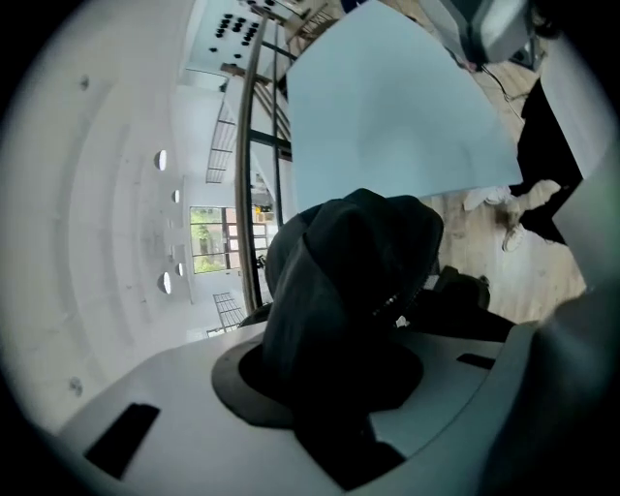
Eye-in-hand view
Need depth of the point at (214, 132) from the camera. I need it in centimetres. approx. 336.7 centimetres
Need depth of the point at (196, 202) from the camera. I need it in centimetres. approx. 513.4 centimetres
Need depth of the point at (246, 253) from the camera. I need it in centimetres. approx. 55.9 centimetres
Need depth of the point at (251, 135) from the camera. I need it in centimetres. approx. 64.6 centimetres
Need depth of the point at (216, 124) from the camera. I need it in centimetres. approx. 311.7 centimetres
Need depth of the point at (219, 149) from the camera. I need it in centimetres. approx. 410.6 centimetres
